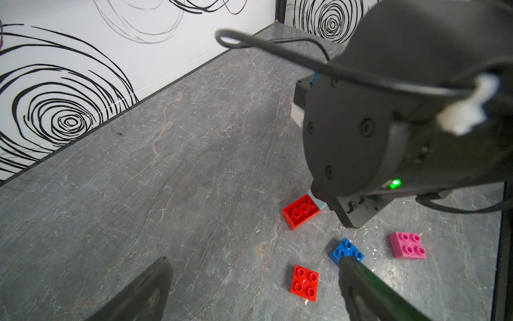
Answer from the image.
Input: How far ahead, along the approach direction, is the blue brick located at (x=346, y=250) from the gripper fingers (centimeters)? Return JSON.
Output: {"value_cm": 11.1}
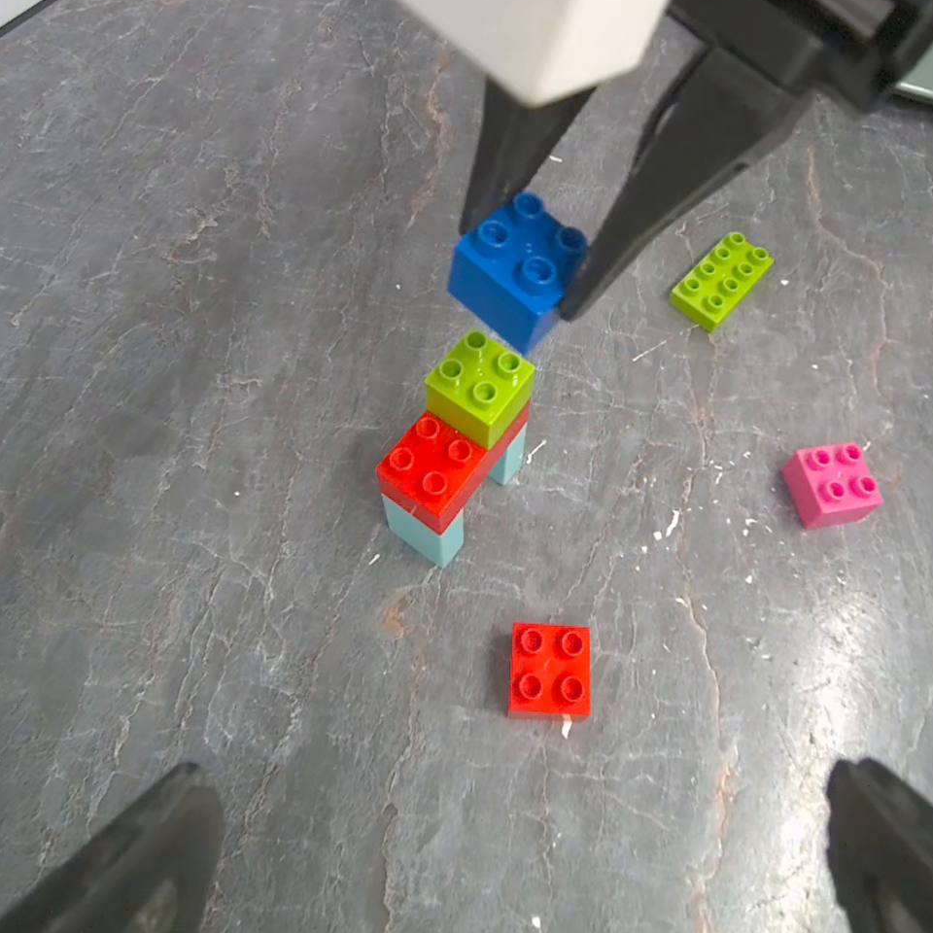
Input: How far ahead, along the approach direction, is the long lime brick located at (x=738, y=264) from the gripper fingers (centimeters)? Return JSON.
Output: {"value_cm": 32.0}
